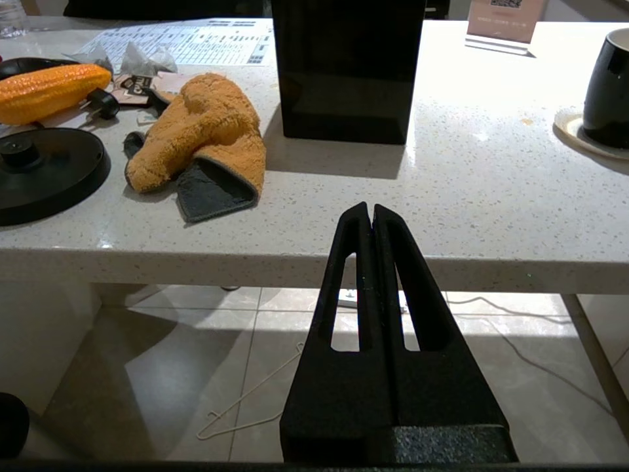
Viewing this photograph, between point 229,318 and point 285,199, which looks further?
point 229,318

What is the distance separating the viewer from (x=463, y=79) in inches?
22.49

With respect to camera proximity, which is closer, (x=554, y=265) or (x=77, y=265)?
(x=554, y=265)

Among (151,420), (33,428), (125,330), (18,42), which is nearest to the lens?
(18,42)

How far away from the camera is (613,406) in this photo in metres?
1.11

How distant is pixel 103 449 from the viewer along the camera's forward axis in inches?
43.72

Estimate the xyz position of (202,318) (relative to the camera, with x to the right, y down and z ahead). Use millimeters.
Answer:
(-363, 266, 1384)

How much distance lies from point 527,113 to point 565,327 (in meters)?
1.05

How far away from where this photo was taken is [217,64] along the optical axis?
61.8 cm

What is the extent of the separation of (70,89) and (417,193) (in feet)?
1.32

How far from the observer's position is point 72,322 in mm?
1296

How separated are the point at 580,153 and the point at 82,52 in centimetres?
70.4

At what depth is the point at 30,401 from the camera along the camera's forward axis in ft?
3.69

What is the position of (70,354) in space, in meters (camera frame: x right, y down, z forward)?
(-0.725, 0.351, 1.281)

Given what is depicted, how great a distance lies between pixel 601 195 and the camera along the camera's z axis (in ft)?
1.24

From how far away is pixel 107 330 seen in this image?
1366mm

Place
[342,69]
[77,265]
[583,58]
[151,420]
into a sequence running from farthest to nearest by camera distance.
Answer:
[151,420], [583,58], [342,69], [77,265]

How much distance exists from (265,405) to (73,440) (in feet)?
1.66

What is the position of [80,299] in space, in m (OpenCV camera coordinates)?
(-0.723, 0.196, 1.332)

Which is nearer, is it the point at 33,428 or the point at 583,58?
the point at 583,58

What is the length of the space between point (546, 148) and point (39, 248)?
49.0 centimetres

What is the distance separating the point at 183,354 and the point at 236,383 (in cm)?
19.4

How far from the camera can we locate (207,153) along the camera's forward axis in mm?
385
